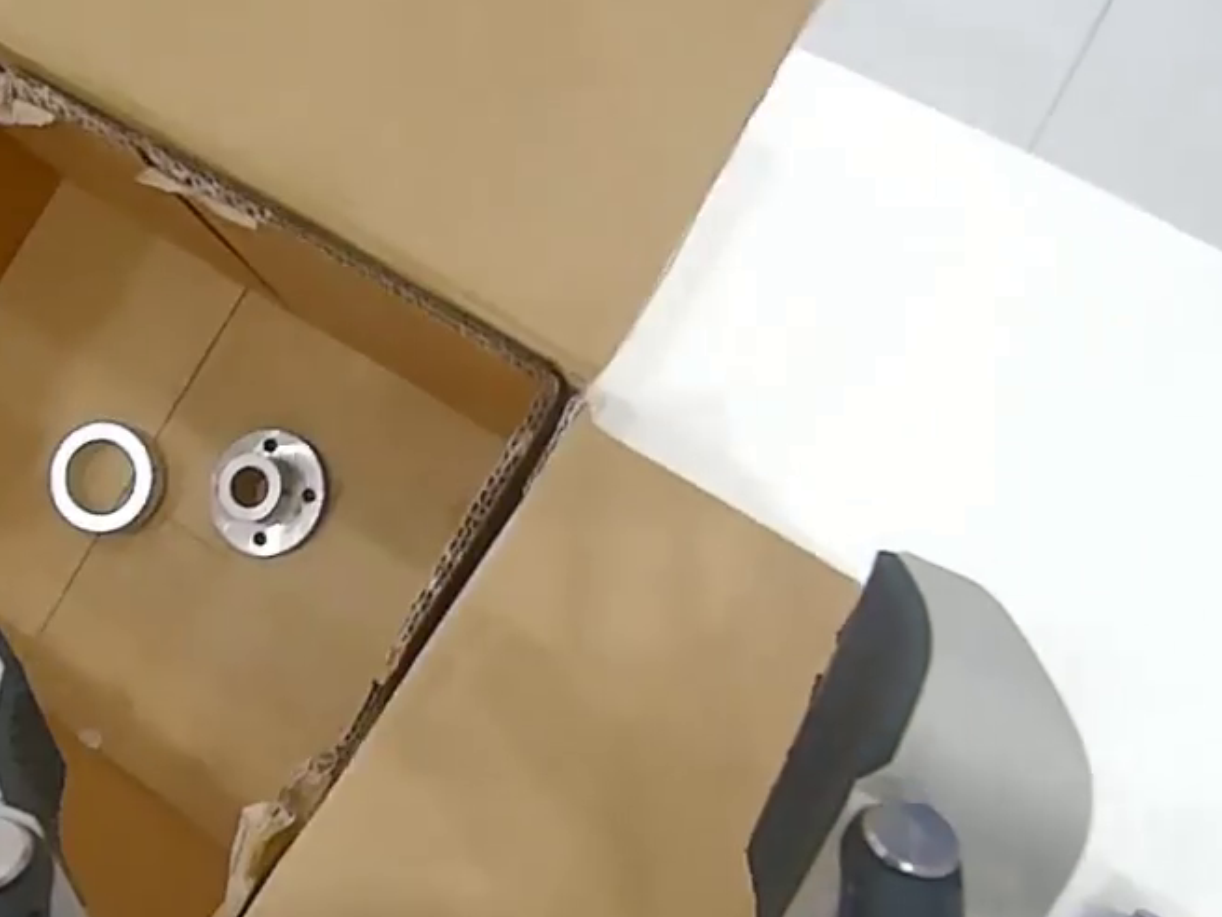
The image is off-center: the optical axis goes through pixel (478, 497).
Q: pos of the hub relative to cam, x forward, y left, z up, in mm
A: (403, 94, 10)
